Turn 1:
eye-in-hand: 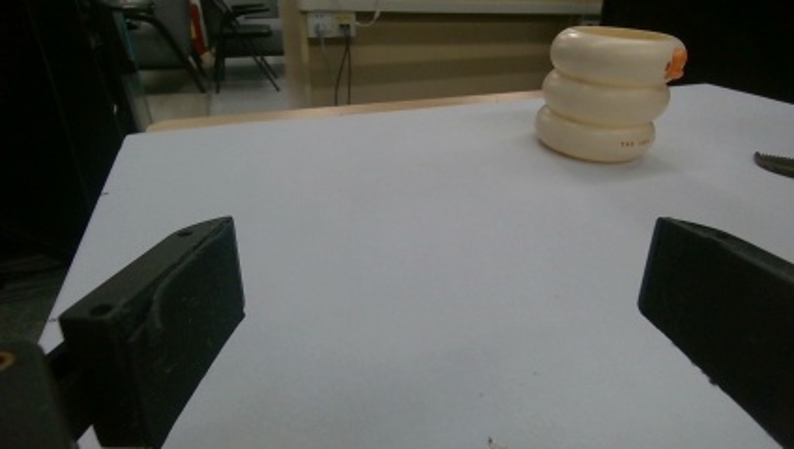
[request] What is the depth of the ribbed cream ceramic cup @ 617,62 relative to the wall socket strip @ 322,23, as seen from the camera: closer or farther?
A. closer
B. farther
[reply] A. closer
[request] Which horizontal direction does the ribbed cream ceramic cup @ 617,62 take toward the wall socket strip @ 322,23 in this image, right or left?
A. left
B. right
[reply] A. left
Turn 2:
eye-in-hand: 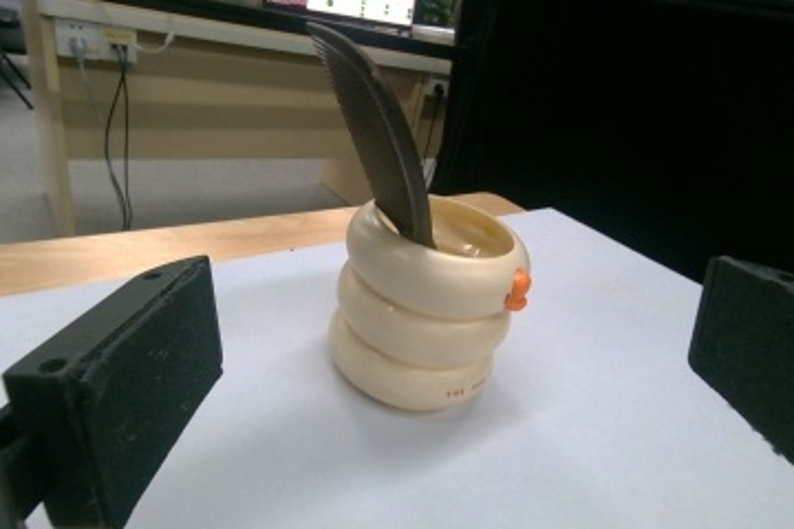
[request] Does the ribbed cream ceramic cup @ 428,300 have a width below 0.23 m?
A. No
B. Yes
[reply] B. Yes
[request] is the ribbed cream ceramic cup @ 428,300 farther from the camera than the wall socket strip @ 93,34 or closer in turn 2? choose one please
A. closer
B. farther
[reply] A. closer
